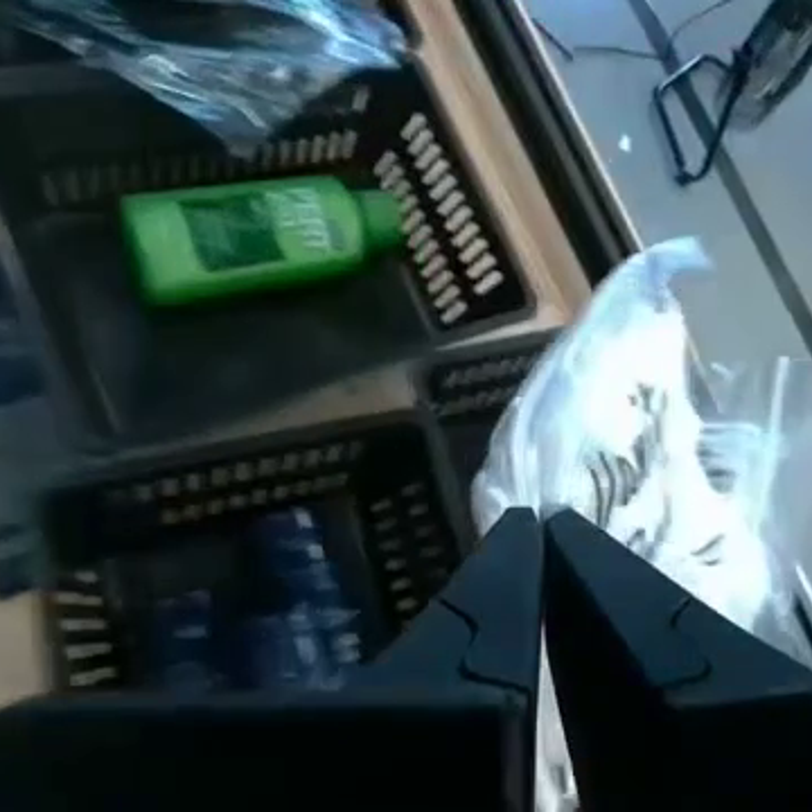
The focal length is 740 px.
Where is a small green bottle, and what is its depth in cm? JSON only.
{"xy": [262, 235], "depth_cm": 25.3}
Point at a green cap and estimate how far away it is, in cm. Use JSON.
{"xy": [382, 217], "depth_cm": 28.0}
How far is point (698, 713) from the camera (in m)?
0.051
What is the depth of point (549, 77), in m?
0.350
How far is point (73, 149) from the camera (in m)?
0.231
